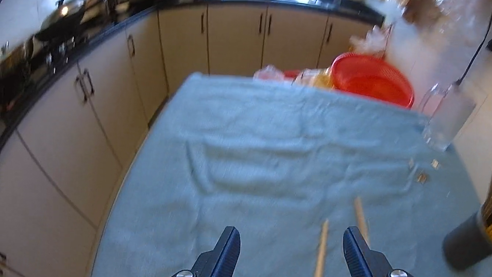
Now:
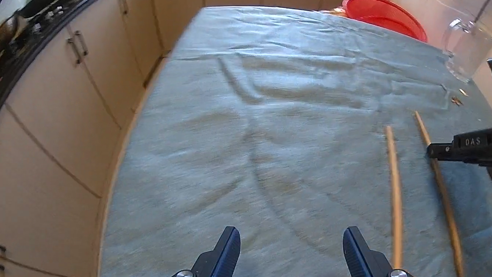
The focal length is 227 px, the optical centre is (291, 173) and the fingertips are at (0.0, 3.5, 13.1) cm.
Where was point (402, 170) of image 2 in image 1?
[328, 265]
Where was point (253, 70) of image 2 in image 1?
[213, 159]
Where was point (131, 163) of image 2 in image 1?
[110, 234]
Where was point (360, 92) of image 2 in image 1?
[308, 183]
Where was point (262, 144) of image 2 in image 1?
[205, 236]
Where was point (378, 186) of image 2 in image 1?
out of view
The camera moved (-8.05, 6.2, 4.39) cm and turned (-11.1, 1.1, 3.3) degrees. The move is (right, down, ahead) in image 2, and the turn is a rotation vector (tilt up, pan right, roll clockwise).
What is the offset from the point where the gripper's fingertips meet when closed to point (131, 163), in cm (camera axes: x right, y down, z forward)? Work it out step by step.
Match in image 1: (110, 234)
Lens distortion: too large to triangulate
Estimated depth ≈ 19.3 cm
Right of the camera ≈ -16.8 cm
Down from the camera ≈ -1.0 cm
Offset = (right, down, depth) - fingertips = (-16.8, -1.0, 19.3) - (0.0, 3.5, 13.1) = (-16.8, -4.5, 6.2) cm
Between the fingers? no
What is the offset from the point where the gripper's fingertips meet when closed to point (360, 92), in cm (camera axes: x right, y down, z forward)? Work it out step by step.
Match in image 1: (308, 183)
Lens distortion: too large to triangulate
Estimated depth ≈ 29.6 cm
Right of the camera ≈ 9.7 cm
Down from the camera ≈ -11.4 cm
Offset = (right, down, depth) - fingertips = (9.7, -11.4, 29.6) - (0.0, 3.5, 13.1) = (9.7, -14.9, 16.5) cm
Between the fingers? no
